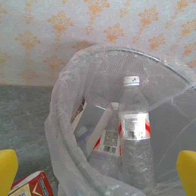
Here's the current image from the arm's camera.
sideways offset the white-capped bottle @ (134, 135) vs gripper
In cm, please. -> About 6.9 cm right, I think.
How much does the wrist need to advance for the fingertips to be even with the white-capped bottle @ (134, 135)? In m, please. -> Approximately 0.167 m.
